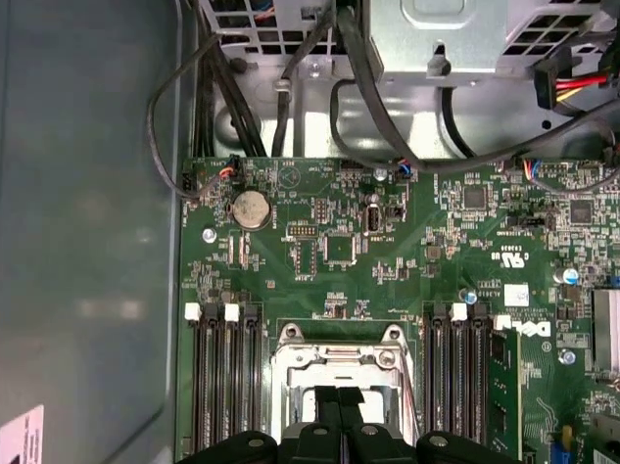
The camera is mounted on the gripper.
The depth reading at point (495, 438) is 19.2 centimeters.
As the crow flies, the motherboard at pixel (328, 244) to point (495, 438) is 13.0 centimeters.
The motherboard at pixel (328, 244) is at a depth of 21.4 centimeters.
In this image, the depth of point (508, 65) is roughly 23.3 centimeters.
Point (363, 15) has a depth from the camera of 14.8 centimeters.
